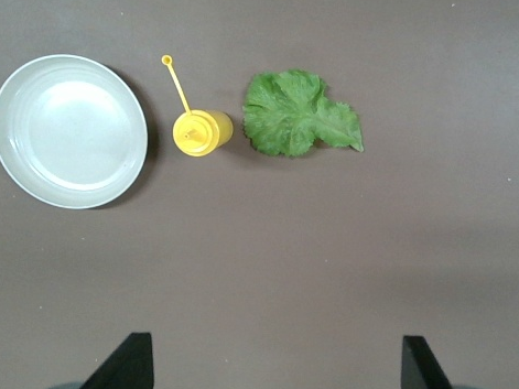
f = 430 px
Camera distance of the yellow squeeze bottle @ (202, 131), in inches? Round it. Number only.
17
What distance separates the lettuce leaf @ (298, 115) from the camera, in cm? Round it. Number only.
57
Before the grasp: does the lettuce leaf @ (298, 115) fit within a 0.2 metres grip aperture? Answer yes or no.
Yes
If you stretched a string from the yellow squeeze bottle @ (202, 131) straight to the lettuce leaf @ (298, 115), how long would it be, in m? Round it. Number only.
0.17
